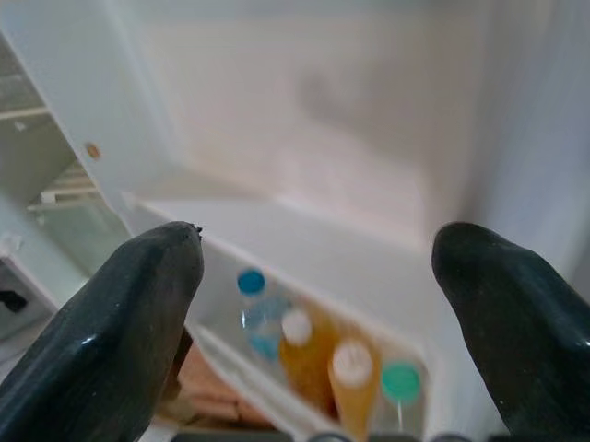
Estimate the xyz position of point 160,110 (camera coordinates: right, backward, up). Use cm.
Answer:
(-14.4, -39.2, 11.4)

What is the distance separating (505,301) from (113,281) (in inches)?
2.88

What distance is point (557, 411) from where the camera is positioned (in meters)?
0.06

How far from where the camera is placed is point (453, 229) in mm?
98

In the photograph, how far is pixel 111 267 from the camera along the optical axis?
7.0 cm

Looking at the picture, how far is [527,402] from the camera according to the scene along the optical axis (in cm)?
6.7

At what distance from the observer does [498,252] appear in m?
0.08

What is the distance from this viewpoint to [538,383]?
6.4 cm

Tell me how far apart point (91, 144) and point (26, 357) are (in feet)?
1.19

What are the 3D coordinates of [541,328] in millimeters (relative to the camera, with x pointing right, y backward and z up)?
(41, -62, -18)

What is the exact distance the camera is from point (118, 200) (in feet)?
1.24

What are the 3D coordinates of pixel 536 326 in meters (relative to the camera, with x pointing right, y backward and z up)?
(0.041, -0.064, -0.018)

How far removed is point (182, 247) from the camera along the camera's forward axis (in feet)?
0.29

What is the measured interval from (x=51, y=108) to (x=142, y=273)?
0.35m

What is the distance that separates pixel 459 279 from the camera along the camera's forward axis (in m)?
0.09
